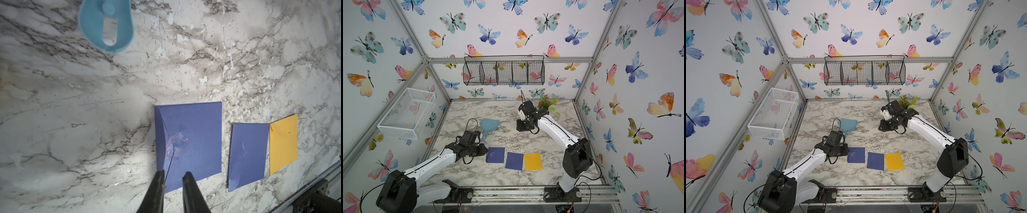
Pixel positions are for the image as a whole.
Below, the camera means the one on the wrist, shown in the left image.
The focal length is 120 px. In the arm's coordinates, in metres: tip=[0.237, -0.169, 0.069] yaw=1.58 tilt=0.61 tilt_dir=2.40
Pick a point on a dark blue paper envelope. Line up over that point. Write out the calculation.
Dark blue paper envelope: pixel (191, 139)
Going straight down, the gripper lands at: (151, 150)
Gap right in the picture ~ 0.058 m
Gap up in the picture ~ 0.005 m
Picture right, in the arm's axes = (cos(yaw), sin(yaw)) = (cos(1.58), sin(1.58)) = (-0.009, 1.000)
Picture up, in the arm's axes = (-sin(yaw), cos(yaw)) = (-1.000, -0.009)
Move = gap right * picture right + gap up * picture up = 0.058 * (-0.009, 1.000) + 0.005 * (-1.000, -0.009) = (-0.006, 0.058) m
Goal = tip + move = (0.237, -0.169) + (-0.006, 0.058) = (0.231, -0.111) m
Distance to move = sqrt((-0.006)**2 + 0.058**2) = 0.058 m
Lined up before moving (within 0.02 m)? 0.058 >= 0.02, so no
